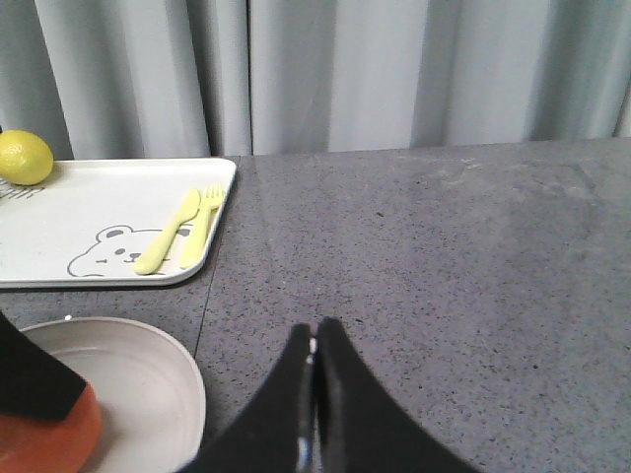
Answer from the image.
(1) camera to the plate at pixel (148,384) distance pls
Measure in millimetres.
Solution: Approximately 329 millimetres.
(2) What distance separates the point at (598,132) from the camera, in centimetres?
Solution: Maybe 70 centimetres.
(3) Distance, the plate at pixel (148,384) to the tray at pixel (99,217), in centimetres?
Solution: Best guess: 26 centimetres.
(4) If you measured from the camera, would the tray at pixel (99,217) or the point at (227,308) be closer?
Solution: The point at (227,308) is nearer the lens.
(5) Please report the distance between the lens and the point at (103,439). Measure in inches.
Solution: 12 inches from the camera.
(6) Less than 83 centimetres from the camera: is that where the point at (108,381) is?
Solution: yep
